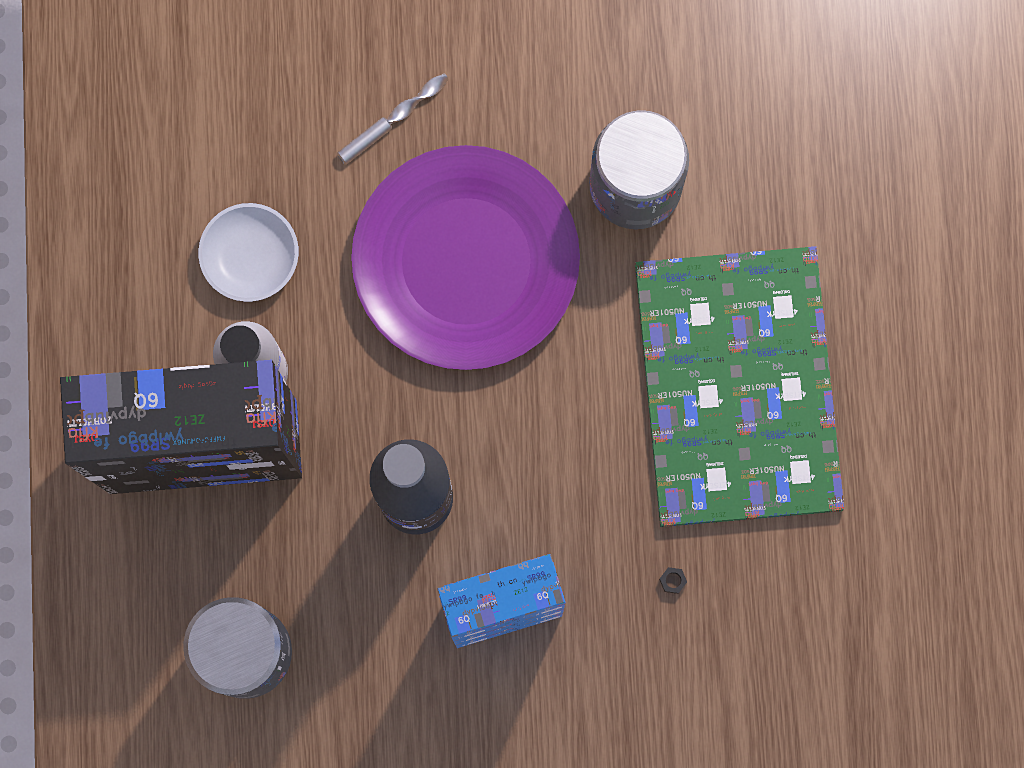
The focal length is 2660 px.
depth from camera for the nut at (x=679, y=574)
2.13 m

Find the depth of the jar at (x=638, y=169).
2.07 m

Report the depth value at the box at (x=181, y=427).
1.94 m

